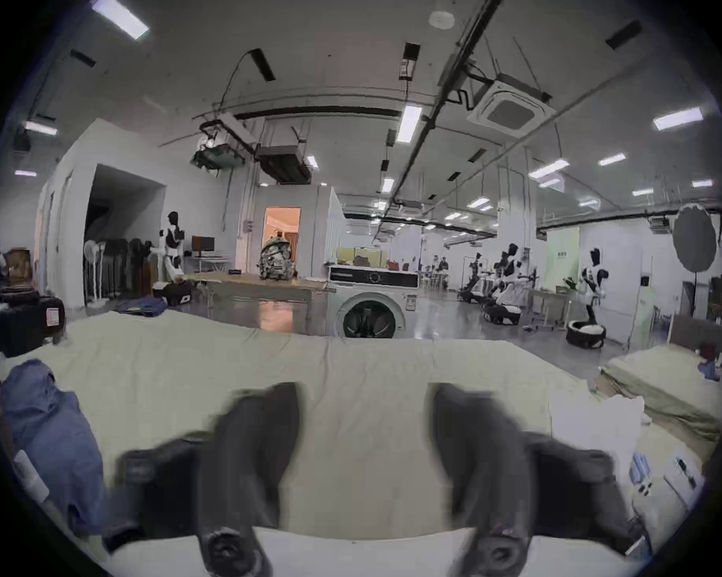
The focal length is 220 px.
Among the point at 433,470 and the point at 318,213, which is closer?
the point at 433,470

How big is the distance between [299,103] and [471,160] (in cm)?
637.2

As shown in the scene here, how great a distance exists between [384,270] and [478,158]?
8156 millimetres

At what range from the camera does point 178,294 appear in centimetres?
282.4

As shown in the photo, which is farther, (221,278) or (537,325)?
(537,325)

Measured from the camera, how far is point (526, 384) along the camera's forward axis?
501 mm

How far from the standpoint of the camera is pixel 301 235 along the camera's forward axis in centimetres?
621.9

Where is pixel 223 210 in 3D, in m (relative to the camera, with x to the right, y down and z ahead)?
(-3.903, -2.202, 5.303)

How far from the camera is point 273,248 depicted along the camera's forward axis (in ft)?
4.552

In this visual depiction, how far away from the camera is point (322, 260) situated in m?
6.328

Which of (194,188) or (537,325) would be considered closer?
(537,325)

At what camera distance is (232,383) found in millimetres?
454

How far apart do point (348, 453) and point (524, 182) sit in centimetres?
783.8

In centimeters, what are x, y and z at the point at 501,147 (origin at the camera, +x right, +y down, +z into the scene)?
(450.1, -455.2, 528.7)

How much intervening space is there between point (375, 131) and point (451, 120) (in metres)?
2.423

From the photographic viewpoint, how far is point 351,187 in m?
7.924

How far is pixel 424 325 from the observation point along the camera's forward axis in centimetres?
365.4
